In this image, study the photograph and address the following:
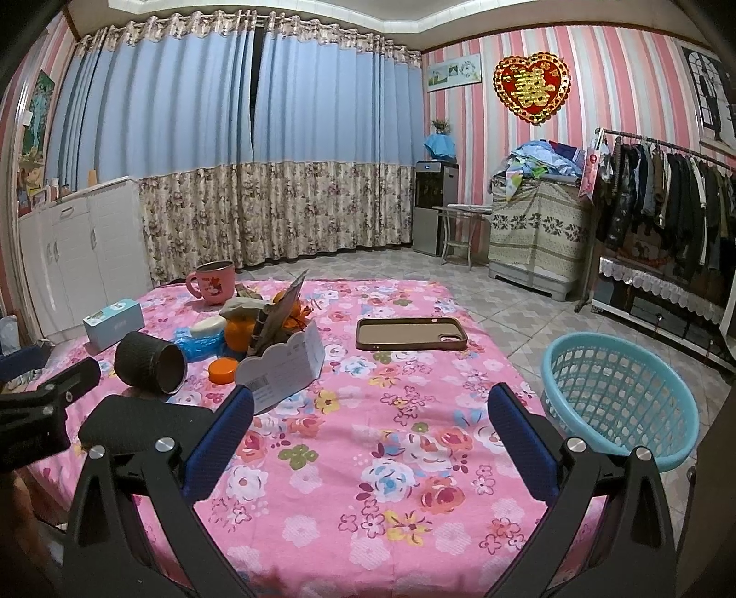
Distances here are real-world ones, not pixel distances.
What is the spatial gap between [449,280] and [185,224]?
7.279ft

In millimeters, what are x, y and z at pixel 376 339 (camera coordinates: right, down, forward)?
(9, 50, 381)

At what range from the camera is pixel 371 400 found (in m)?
0.251

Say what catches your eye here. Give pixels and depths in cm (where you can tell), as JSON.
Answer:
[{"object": "pale blue tissue box", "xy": [116, 323]}, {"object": "turquoise basket", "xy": [622, 396]}, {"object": "brown phone case", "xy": [411, 332], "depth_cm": 39.5}, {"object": "blue crumpled bag", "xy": [199, 342], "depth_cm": 31.7}, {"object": "pink mug", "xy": [213, 283], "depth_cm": 45.5}, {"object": "black ribbed cup", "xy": [147, 360], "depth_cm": 21.8}]

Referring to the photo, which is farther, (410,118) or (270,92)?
(410,118)

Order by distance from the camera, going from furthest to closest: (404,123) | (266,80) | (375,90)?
(404,123), (375,90), (266,80)

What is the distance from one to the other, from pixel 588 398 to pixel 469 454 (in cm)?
30.2

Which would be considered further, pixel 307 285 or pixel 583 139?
pixel 583 139

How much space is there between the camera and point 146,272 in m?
1.499

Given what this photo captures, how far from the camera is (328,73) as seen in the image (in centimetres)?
209.5

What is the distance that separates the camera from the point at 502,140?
2.204 m

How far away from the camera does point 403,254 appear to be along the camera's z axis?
297.4cm

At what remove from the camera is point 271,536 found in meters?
0.126

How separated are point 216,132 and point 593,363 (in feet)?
8.661

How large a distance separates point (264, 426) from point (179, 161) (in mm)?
2420

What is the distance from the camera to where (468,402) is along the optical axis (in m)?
0.256

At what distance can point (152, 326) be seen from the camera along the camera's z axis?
391 millimetres

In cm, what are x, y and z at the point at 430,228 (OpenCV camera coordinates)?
(64.8, -77.6, 289.8)
